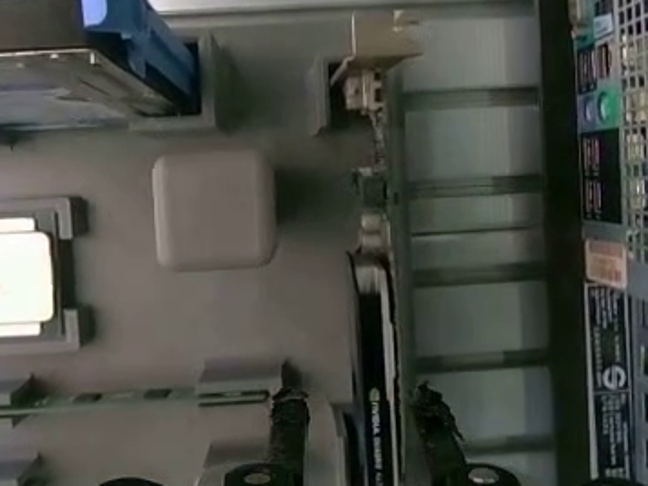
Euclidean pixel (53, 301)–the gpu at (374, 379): 14cm
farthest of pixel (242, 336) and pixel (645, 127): pixel (242, 336)
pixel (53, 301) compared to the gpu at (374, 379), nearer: the gpu at (374, 379)
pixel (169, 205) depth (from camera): 17cm
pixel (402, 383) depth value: 25cm
